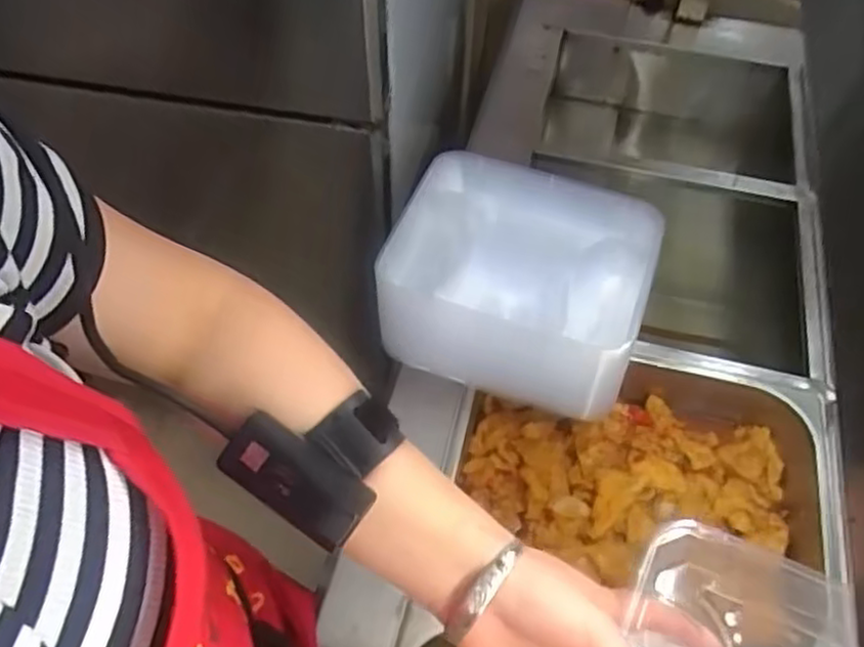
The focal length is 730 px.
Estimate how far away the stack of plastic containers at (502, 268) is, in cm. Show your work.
Endpoints: (381, 248), (641, 325)
Physical size ~ 23.8 cm
Apparent size = sqrt((641 - 381)**2 + (325 - 248)**2) = 271 px
Depth = focal length * physical size / apparent size = 730 * 23.8 / 271 = 64.1 cm
